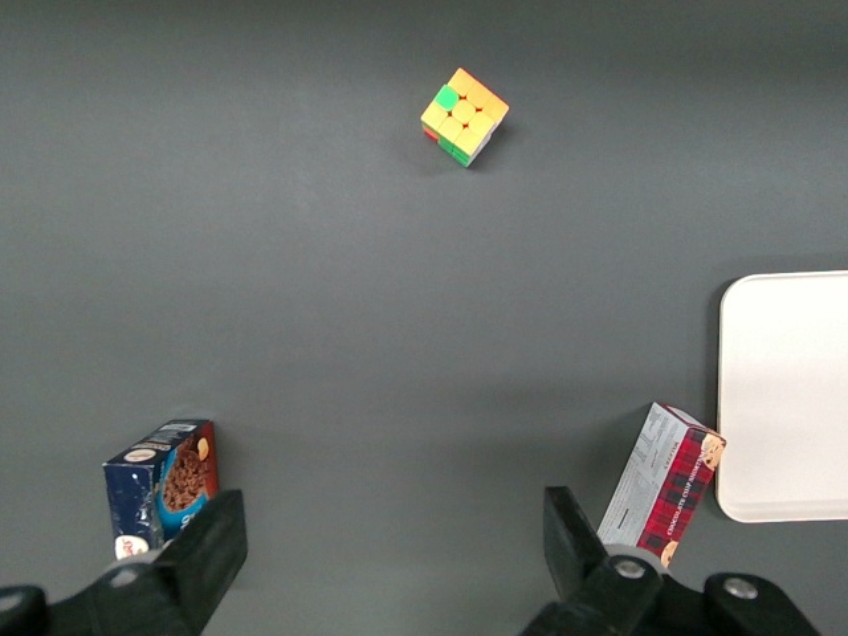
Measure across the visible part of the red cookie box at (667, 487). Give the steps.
Actual size ≈ 8.3 cm
Edges: (624, 469), (700, 501)
Size in pixels = √((700 − 624)² + (501 − 469)²) = 82 px
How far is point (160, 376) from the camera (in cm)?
54.7
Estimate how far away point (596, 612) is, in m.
0.087
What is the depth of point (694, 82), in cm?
50.2
